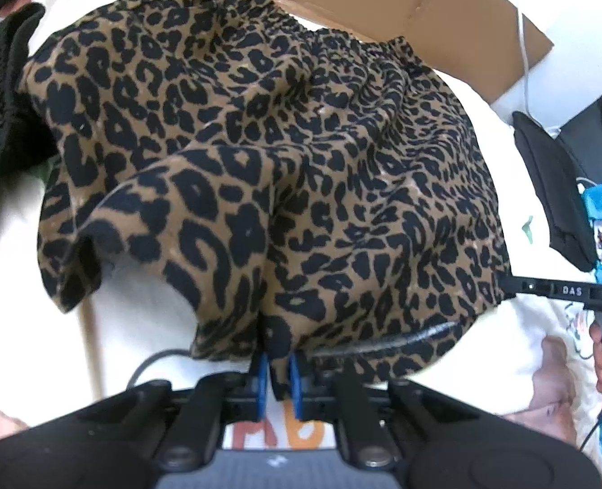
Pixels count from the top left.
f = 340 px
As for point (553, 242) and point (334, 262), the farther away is point (553, 242).
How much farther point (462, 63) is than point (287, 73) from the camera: 23cm.
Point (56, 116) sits 13cm from the camera.
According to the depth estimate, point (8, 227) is 15cm from the camera.
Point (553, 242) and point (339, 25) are 46cm apart.
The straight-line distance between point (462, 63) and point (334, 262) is 51cm.
